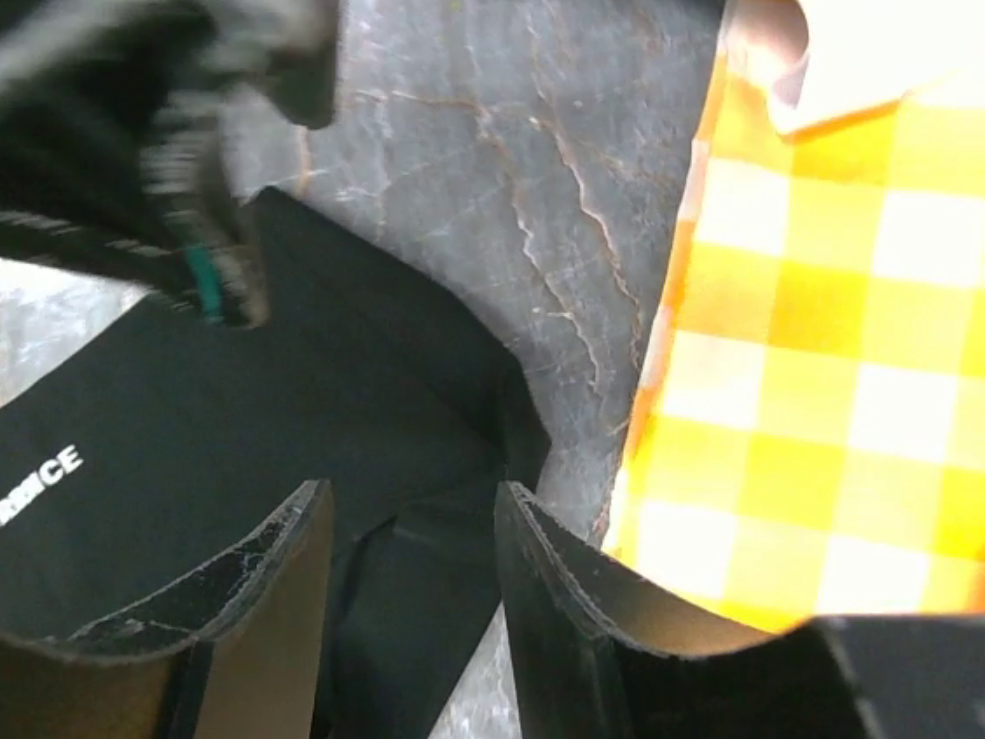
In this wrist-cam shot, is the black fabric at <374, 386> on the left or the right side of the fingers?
The side of the gripper that the black fabric at <374, 386> is on is the left.
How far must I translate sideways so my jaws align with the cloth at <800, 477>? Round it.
Lining my fingers up with the cloth at <800, 477> takes a sideways move of 4 inches to the right.
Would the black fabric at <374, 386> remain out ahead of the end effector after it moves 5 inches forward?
No.
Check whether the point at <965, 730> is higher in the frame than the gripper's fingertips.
No.
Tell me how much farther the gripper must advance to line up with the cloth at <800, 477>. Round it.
The along-axis distance from the fingertips to the cloth at <800, 477> works out to 1 inch.
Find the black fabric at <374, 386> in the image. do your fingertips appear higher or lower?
In the image, the fingertips appear lower than the black fabric at <374, 386>.
